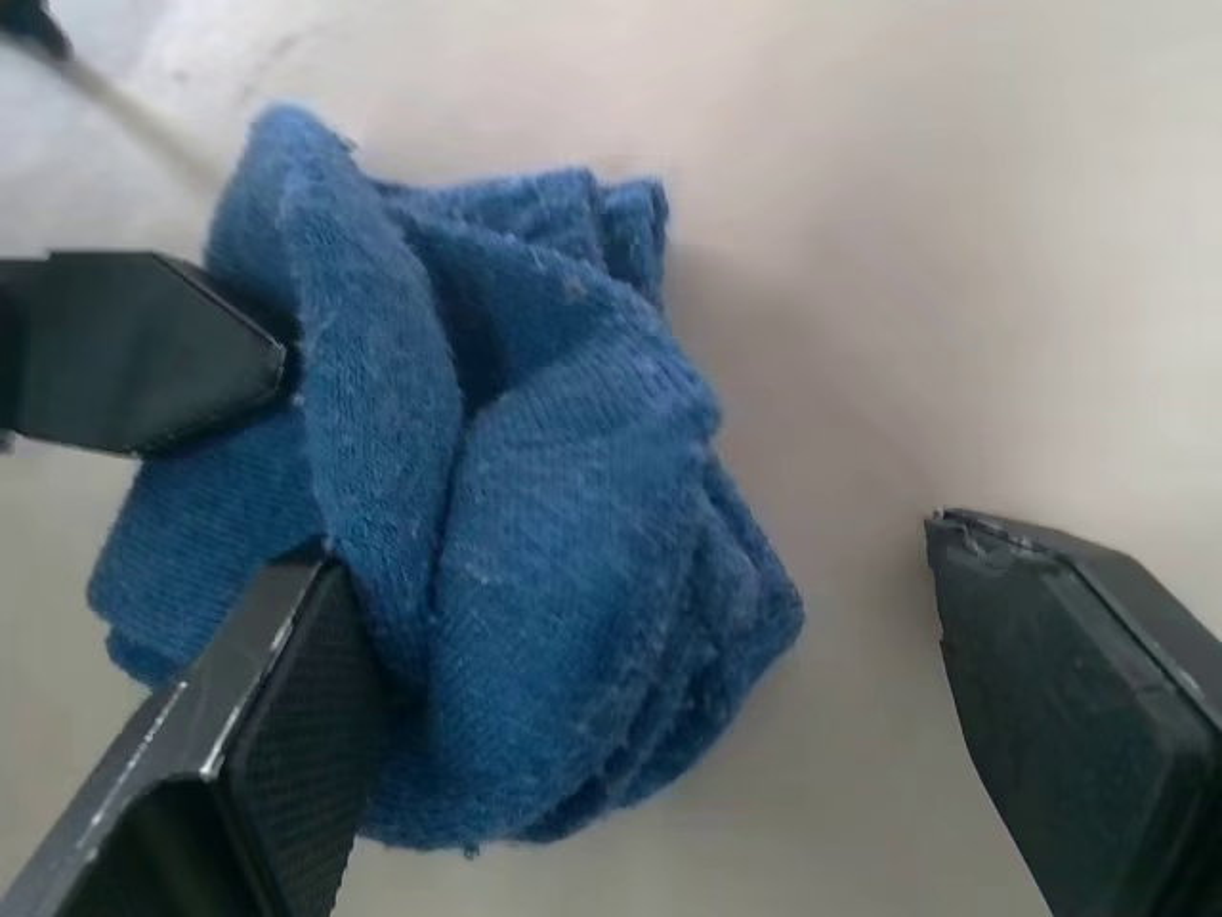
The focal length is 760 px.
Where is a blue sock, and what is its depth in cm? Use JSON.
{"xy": [518, 518], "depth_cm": 8.0}
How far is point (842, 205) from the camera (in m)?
0.122
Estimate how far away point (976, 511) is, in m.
0.103
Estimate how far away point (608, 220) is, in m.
0.110
